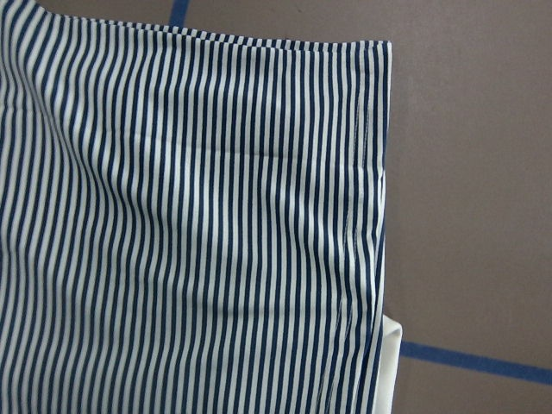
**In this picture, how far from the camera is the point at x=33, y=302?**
Approximately 24.0 centimetres

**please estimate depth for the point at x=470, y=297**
Approximately 25.7 centimetres

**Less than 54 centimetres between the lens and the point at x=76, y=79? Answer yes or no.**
Yes

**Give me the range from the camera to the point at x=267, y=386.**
Approximately 23.8 centimetres

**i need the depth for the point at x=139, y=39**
Approximately 25.5 centimetres

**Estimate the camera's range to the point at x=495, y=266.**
Approximately 25.9 centimetres

